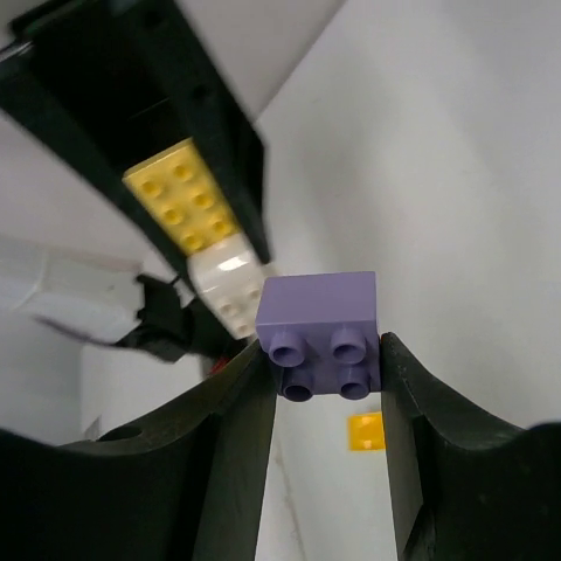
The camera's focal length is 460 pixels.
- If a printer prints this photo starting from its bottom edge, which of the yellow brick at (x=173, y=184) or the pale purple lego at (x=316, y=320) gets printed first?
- The pale purple lego.
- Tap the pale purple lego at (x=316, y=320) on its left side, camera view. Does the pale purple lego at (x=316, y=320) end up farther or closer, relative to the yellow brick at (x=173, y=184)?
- Farther.
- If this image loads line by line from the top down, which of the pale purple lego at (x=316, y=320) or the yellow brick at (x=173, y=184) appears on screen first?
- The yellow brick.
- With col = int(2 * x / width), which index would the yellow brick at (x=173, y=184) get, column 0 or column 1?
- Column 0.
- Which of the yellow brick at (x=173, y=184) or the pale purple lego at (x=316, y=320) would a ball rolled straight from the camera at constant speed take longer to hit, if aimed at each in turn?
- The yellow brick.
